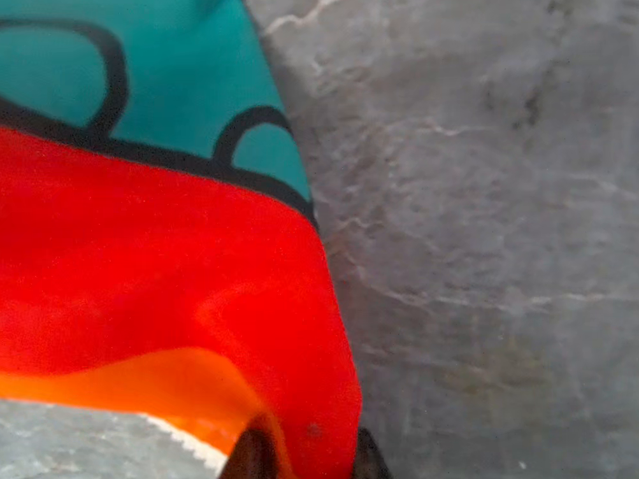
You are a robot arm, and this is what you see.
Prompt: What distance separates the spot at (629, 306) from the spot at (445, 142)?
(1) 77 millimetres
(2) 45 millimetres
Response: 2

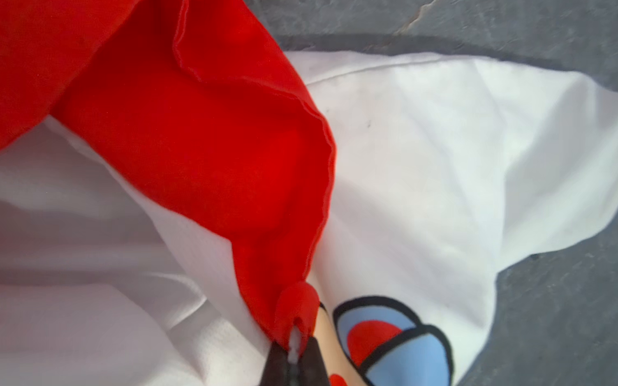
Prompt: What distance separates the spot at (487, 14) from the spot at (382, 115)?
(1) 136 millimetres
(2) 70 millimetres
Response: 1

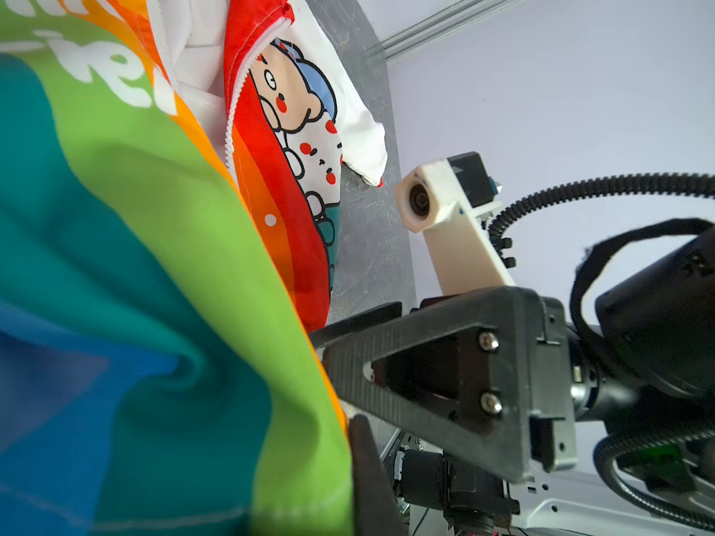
Prompt: What distance separates the spot at (35, 208) from the spot at (489, 366)?
(1) 291 millimetres
(2) 144 millimetres
(3) 71 millimetres
Response: 2

